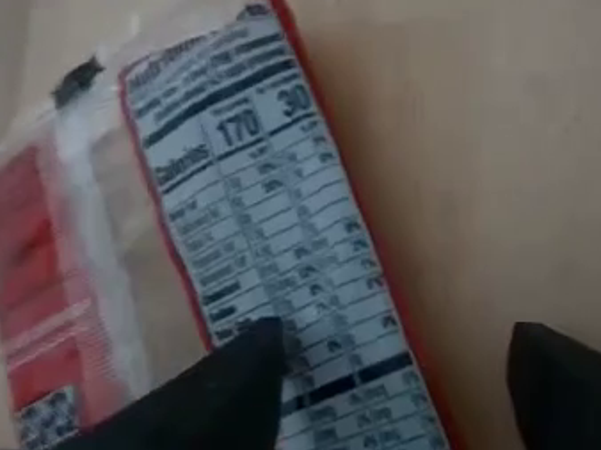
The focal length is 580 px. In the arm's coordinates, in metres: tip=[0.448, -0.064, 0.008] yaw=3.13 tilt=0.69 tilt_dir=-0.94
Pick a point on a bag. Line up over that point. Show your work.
Bag: pixel (260, 262)
Going straight down, the gripper lands at: (406, 350)
Error right in the image ≈ -0.024 m
Error up in the image ≈ 0.017 m
Image right, in the arm's axes = (cos(yaw), sin(yaw)) = (cos(3.13), sin(3.13)) = (-1.000, 0.012)
Image up, in the arm's axes = (-sin(yaw), cos(yaw)) = (-0.012, -1.000)
Move = error right × image right + error up × image up = -0.024 × (-1.000, 0.012) + 0.017 × (-0.012, -1.000) = (0.024, -0.017) m
Target = tip + move = (0.448, -0.064) + (0.024, -0.017) = (0.472, -0.081) m
Length of the move = √(0.024² + (-0.017)²) = 0.029 m
Lined up before moving (within 0.02 m)? 0.029 ≥ 0.02, so no
